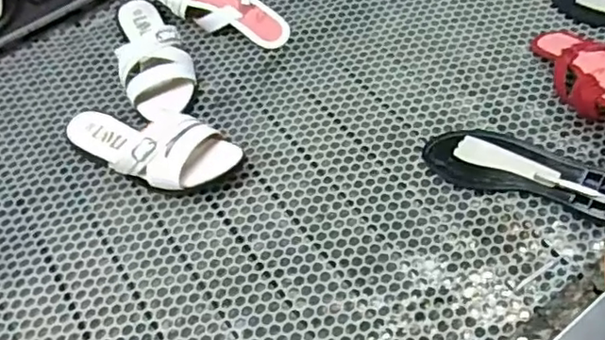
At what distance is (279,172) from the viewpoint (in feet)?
2.65

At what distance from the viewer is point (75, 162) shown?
877 mm

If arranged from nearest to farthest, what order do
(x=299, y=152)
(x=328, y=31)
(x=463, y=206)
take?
(x=463, y=206), (x=299, y=152), (x=328, y=31)

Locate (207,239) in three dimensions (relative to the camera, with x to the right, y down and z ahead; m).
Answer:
(-0.112, 0.084, 0.771)

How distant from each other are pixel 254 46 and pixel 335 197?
0.30 metres

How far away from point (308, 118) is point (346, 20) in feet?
0.64

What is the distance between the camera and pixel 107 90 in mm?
960

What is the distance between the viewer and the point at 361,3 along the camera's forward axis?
3.158ft

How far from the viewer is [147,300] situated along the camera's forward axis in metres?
0.74

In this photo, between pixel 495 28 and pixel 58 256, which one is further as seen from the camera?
pixel 495 28

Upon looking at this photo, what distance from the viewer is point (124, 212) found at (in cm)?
81.4

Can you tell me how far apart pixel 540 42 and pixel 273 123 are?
15.41 inches

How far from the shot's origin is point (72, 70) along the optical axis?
0.99 meters

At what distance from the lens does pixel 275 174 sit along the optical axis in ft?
2.65

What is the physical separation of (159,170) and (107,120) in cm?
15.4

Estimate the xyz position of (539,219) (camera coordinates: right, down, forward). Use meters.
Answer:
(0.277, 0.058, 0.692)

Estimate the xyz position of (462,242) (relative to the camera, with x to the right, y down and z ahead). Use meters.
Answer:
(0.187, 0.084, 0.698)

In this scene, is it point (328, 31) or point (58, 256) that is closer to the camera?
point (58, 256)

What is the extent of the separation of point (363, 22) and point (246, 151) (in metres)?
0.28

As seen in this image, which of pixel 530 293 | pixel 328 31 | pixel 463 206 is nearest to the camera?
pixel 530 293

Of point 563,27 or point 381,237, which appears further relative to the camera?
point 563,27

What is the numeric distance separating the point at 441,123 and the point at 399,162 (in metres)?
0.08

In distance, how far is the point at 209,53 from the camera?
94.5 cm
